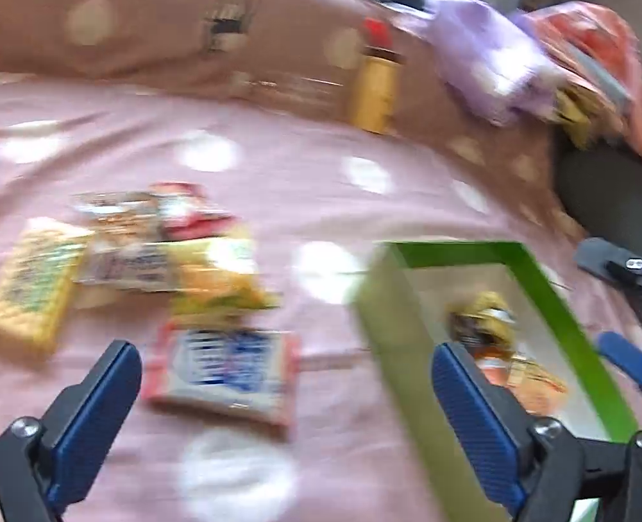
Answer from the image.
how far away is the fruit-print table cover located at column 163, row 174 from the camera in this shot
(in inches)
No fruit-print table cover in this image
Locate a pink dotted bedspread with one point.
column 98, row 140
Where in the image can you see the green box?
column 573, row 327
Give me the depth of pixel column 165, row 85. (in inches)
About 19.0 inches
